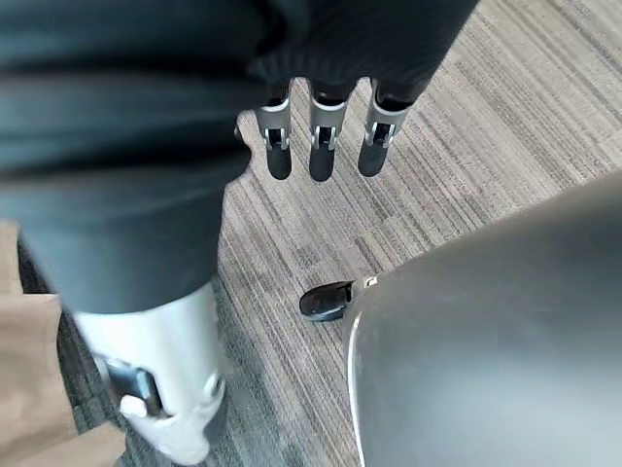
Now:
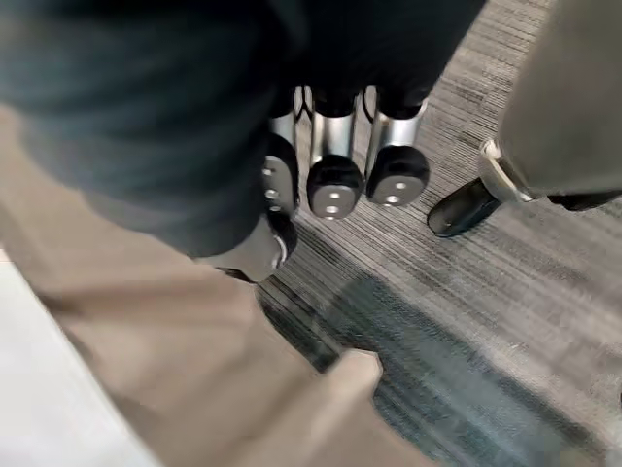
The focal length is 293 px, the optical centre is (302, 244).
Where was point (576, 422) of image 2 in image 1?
out of view
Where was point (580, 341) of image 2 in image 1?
out of view
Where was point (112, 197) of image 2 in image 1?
moved
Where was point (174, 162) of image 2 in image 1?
on the gripper
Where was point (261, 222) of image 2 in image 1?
on the gripper
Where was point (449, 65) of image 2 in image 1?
[399, 190]
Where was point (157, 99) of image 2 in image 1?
on the gripper
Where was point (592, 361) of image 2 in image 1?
out of view
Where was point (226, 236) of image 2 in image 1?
on the gripper
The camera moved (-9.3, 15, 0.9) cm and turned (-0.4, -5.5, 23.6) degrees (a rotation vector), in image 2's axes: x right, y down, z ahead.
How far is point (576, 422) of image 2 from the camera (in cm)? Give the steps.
Match in image 1: out of view, so can't triangulate
Depth: about 45.7 cm
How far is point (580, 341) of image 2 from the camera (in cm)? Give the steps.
Match in image 1: out of view, so can't triangulate
Depth: about 47.0 cm
